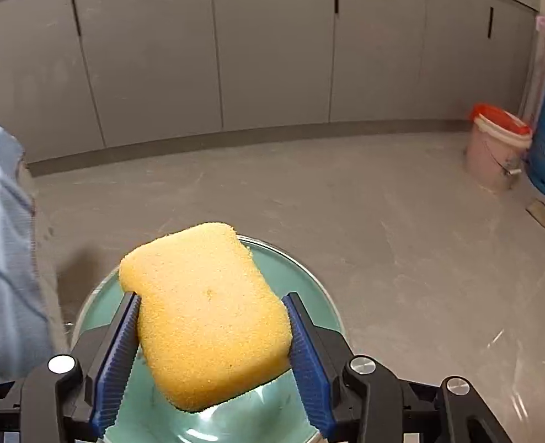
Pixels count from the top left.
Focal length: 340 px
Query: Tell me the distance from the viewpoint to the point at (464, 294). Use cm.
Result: 76.7
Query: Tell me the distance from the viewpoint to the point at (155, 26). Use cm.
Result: 85.7
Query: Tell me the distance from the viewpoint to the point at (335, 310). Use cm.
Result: 26.3
